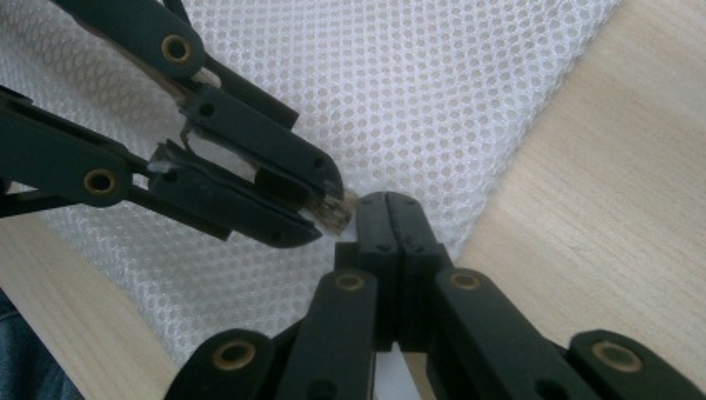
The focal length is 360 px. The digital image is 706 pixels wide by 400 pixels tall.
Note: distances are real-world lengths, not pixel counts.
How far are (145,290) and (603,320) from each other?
13.8cm

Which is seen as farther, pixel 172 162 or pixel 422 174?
pixel 422 174

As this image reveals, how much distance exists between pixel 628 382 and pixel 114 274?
140 mm

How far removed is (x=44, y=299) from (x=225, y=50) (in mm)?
113

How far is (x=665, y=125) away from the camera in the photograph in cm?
10.4

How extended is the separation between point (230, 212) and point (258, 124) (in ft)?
0.068

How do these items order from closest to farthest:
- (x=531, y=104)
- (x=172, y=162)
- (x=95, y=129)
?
(x=172, y=162) → (x=531, y=104) → (x=95, y=129)

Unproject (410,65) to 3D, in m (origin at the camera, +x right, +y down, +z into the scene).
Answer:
(0.019, -0.044, 0.119)

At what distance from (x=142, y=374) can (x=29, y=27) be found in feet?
0.445

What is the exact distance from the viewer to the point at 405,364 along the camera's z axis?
0.293 feet

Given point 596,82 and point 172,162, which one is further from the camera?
point 596,82

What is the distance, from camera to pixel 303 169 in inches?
3.41

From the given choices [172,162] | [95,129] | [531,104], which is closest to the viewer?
[172,162]

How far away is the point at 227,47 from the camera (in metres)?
0.128

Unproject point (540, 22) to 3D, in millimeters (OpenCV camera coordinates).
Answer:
(58, -54, 110)

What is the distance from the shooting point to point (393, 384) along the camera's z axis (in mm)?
88

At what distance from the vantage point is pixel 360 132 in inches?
4.52

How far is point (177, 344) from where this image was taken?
102 mm

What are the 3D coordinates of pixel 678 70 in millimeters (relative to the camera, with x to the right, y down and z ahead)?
(95, -37, 105)

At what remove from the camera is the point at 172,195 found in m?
0.076

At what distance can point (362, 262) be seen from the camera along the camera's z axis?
0.069m

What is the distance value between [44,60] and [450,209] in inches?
6.26
